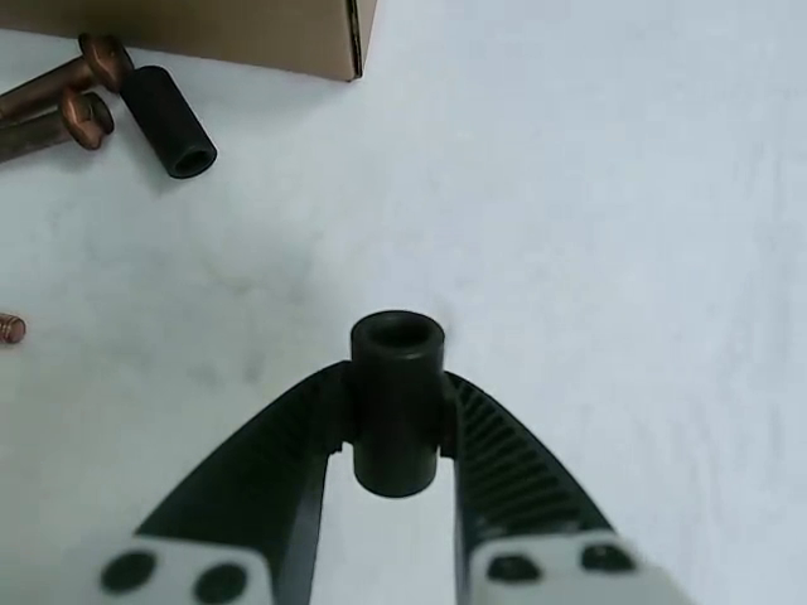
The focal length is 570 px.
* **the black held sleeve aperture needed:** 21 millimetres.
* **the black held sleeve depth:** 122 millimetres.
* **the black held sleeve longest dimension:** 44 millimetres.
